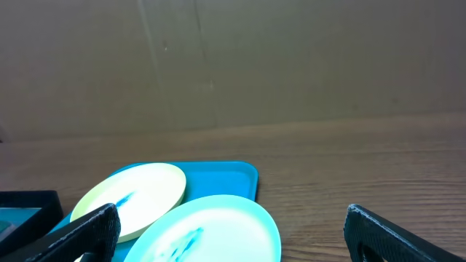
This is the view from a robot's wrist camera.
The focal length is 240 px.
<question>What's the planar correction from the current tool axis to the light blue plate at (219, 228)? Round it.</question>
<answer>left by 2 centimetres / down by 18 centimetres</answer>
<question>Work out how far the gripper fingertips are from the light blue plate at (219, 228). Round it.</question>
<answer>24 centimetres</answer>
